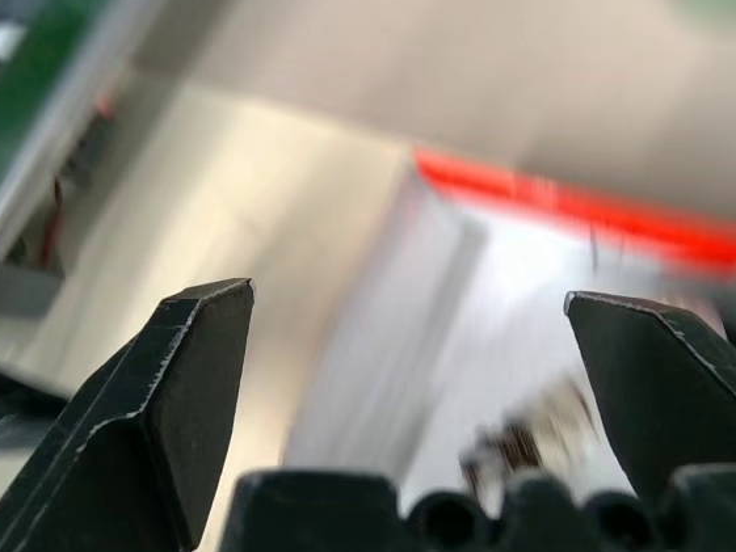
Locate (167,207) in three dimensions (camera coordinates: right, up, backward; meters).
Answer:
(-0.143, 0.049, -0.370)

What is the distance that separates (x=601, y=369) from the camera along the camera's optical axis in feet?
0.31

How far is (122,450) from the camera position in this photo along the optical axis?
0.196 feet

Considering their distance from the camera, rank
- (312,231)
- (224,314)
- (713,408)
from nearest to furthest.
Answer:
(713,408) < (224,314) < (312,231)

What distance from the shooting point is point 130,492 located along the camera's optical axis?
0.202 feet

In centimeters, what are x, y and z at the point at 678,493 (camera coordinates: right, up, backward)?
(3.1, -2.2, -5.1)

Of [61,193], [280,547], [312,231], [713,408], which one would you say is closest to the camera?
[280,547]

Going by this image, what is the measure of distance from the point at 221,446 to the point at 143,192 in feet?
1.14

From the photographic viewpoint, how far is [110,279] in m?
0.38

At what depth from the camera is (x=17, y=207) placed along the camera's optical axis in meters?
0.35

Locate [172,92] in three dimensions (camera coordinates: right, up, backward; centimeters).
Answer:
(-15.0, 14.1, -39.6)

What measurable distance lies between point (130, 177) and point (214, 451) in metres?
0.37

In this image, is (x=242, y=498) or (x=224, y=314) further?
(x=224, y=314)

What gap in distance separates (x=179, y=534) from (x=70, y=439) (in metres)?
0.02

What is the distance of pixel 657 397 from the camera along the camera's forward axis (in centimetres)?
7.6

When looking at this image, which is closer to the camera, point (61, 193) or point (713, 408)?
point (713, 408)

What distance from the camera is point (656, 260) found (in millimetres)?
180

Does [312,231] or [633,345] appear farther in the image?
[312,231]

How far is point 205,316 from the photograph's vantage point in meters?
0.08

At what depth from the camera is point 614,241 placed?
0.18 metres

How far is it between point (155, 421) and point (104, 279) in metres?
0.36

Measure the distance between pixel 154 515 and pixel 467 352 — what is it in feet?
0.67

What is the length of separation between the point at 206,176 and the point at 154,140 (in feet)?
0.22
